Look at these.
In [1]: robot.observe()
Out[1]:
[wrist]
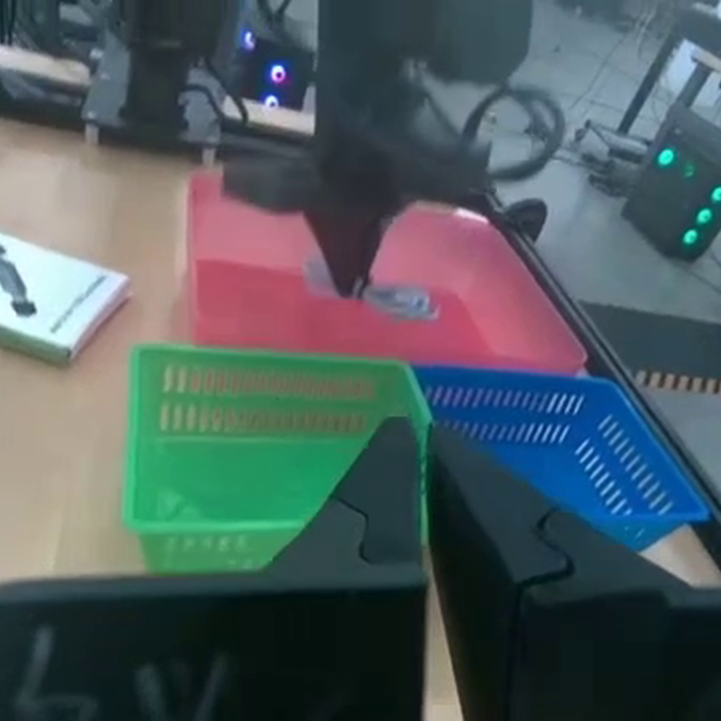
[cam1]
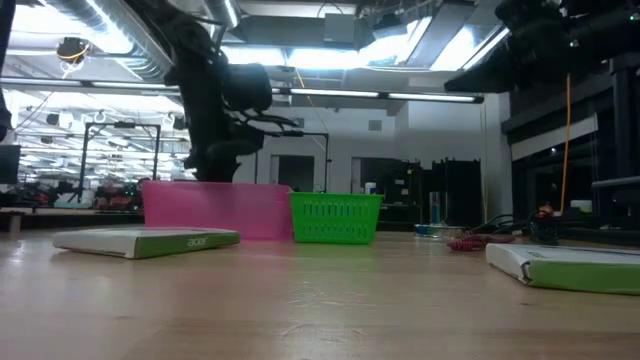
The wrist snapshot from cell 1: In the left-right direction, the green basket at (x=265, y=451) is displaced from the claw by 7.1 centimeters to the left.
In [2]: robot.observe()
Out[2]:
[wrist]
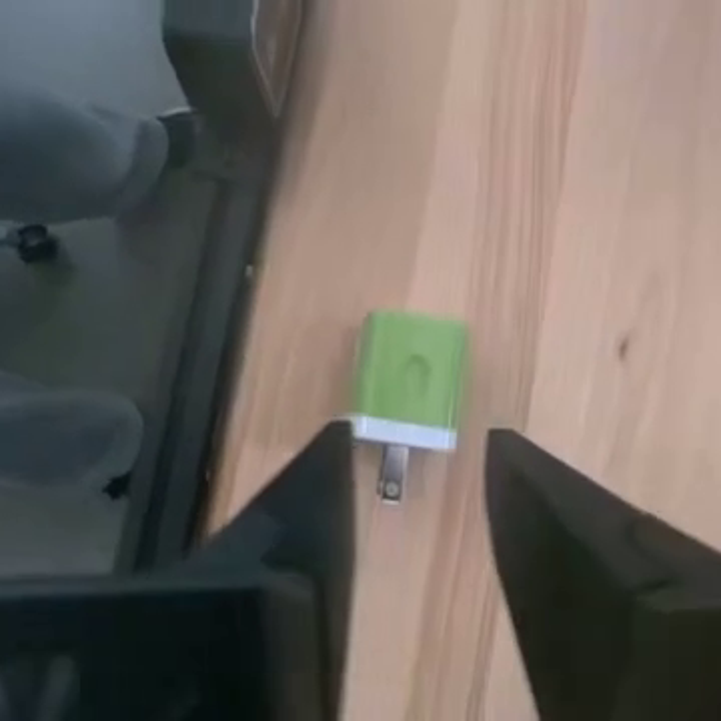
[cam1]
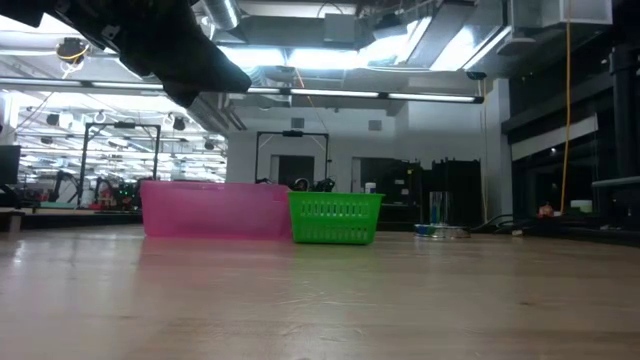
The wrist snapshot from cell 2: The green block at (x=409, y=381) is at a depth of 18.9 centimeters.
